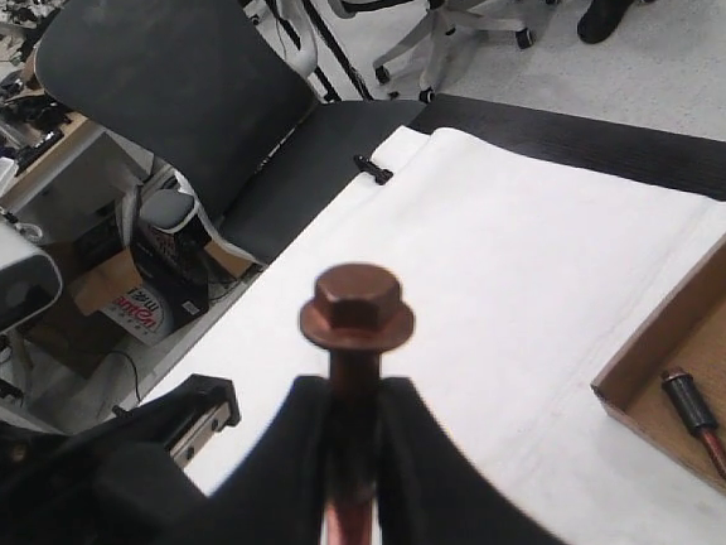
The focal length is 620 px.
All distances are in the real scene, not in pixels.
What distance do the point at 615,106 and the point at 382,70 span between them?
1.046m

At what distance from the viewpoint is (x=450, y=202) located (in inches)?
26.00

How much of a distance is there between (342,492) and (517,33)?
221.4 cm

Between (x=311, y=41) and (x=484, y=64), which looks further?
(x=484, y=64)

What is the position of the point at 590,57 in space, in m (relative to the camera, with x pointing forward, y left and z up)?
(1.873, -0.692, 0.654)

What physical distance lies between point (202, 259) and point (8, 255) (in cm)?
201.2

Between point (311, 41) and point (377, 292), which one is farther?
point (311, 41)

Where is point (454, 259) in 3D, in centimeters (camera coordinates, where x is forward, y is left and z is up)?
(60.6, -9.0, 1.3)

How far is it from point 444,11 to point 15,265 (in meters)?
2.293

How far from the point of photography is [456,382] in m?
0.518

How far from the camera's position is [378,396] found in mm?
107

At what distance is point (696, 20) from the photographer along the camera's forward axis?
5.672ft

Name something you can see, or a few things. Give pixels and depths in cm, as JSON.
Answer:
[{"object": "copper-coloured bolt", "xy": [356, 307], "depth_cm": 9.8}]

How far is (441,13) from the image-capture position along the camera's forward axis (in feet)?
7.357

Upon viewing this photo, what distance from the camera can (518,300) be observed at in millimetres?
536

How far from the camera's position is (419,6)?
2.671m

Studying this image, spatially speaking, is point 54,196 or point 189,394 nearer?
point 189,394

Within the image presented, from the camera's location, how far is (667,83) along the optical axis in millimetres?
1637
